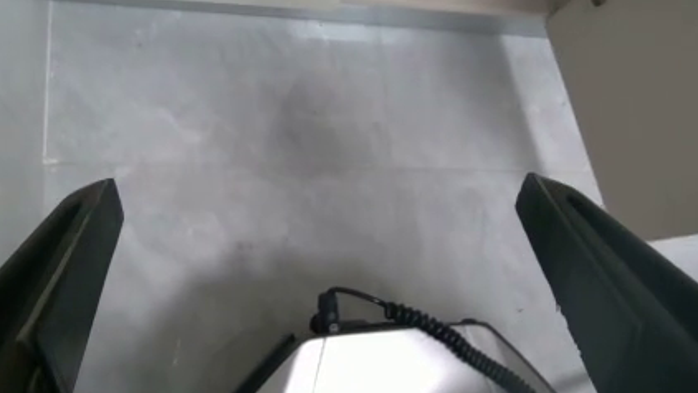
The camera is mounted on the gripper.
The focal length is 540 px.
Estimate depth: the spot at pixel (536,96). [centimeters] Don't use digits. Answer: one hundred ten centimetres
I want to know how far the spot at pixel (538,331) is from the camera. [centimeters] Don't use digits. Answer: ninety-nine centimetres
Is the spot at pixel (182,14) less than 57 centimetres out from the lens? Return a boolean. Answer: false
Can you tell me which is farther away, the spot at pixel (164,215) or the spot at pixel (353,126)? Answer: the spot at pixel (353,126)
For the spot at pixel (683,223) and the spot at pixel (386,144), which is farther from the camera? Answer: the spot at pixel (386,144)
